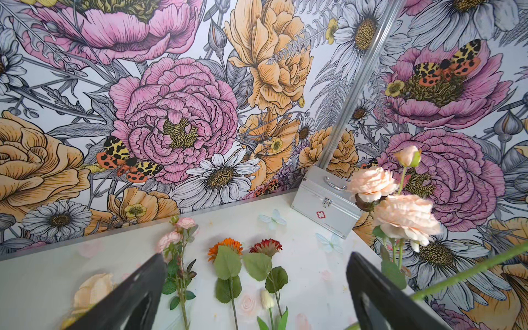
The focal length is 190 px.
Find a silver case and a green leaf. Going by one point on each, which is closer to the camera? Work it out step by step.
Silver case: pixel (318, 197), depth: about 77.5 cm
Green leaf: pixel (257, 261), depth: about 56.4 cm
Comparison: 56.4 < 77.5
Closer: green leaf
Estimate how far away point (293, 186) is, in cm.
99.3
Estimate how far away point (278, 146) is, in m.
0.776
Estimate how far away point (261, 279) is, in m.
0.548
